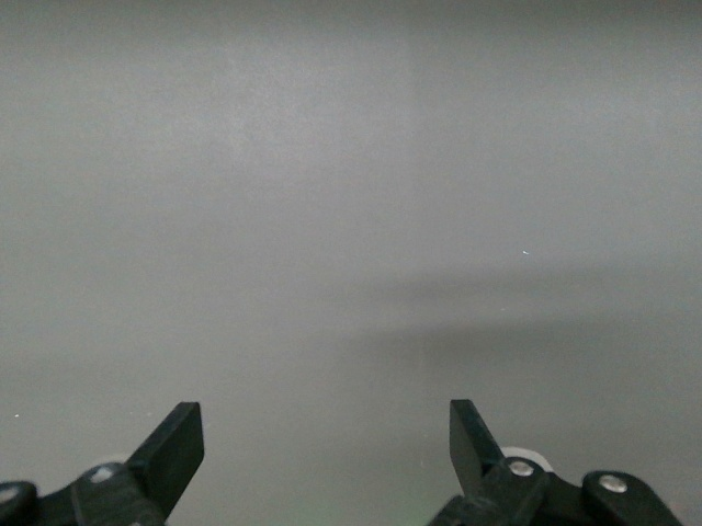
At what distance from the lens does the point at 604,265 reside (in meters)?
0.535

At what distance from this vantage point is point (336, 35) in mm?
487

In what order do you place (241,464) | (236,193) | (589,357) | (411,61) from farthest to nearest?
(241,464), (589,357), (236,193), (411,61)

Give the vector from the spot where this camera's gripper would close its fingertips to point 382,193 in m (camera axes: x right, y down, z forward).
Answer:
(0.044, -0.153, 0.358)

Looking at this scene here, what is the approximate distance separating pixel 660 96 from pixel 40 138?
0.744 metres

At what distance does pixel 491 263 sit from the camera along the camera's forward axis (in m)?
0.537

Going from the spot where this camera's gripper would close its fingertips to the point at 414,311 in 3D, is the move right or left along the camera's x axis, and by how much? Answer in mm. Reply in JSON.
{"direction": "right", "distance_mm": 87}

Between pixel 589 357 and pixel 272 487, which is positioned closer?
pixel 589 357

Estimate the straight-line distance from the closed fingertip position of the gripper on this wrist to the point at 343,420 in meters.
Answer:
0.441

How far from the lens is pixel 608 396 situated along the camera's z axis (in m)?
0.569

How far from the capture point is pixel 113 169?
51.9cm

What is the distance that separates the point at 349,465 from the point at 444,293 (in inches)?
10.93

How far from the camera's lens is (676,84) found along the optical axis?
493 millimetres

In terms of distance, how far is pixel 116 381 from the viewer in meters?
0.573

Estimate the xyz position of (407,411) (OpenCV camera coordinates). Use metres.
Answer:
(0.072, 0.195, 0.576)

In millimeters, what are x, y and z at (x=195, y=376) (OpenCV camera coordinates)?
(-214, 147, 570)

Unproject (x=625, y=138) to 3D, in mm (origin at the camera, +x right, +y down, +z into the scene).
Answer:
(325, -155, 505)

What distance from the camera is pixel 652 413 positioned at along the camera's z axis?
57.3 centimetres

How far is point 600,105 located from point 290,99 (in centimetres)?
36.7

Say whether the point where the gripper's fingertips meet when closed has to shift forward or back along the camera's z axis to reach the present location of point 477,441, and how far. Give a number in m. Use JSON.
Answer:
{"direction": "back", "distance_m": 0.043}

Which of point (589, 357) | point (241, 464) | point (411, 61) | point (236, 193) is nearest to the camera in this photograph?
point (411, 61)

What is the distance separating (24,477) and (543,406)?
733 millimetres

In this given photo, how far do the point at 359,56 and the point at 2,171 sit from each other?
1.504ft

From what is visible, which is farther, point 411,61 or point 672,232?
point 672,232

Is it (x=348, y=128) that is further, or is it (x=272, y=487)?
(x=272, y=487)

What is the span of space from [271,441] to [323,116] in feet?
1.430

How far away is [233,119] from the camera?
0.507m
